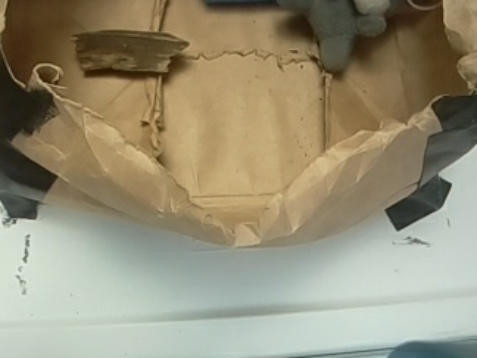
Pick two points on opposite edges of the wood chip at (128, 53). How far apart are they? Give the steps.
Actual size ≈ 2.5 cm
Endpoints: (128, 73), (130, 30)
Size in pixels = √((130 − 128)² + (73 − 30)²) = 43 px
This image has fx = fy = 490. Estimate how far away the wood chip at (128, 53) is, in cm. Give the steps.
Distance = focal length × actual size ÷ size in pixels = 490 × 2.5 ÷ 43 = 28.5 cm
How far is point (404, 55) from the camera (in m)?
0.290
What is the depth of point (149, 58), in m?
0.290
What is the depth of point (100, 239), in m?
0.298
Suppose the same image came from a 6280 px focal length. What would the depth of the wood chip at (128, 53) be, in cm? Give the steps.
Distance = focal length × actual size ÷ size in pixels = 6280 × 2.5 ÷ 43 = 365.1 cm
